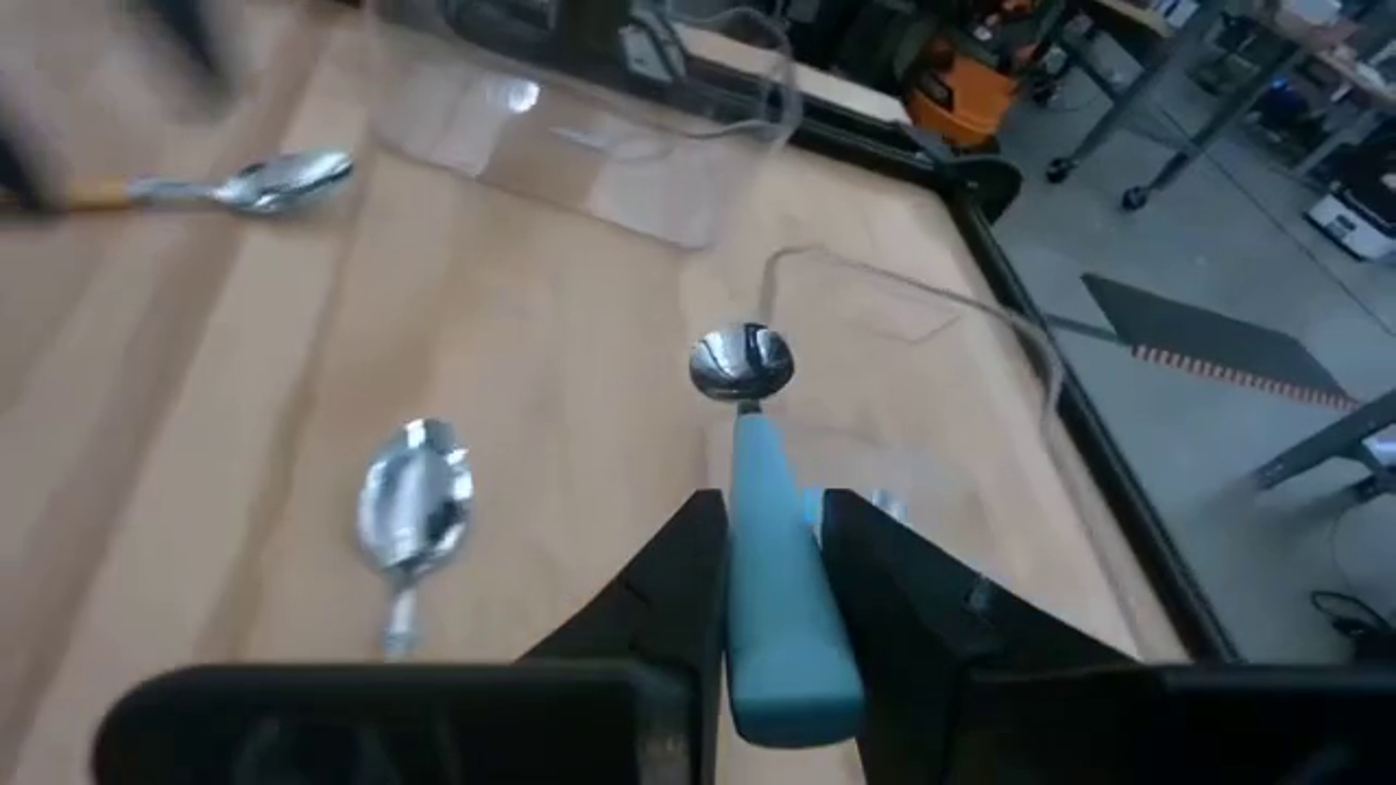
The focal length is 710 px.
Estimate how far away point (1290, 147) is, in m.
4.62
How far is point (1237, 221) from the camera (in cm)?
391.6
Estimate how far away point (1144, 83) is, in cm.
297.1
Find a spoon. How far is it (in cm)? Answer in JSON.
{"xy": [419, 482], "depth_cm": 27.2}
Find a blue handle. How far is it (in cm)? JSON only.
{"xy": [792, 668], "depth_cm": 7.5}
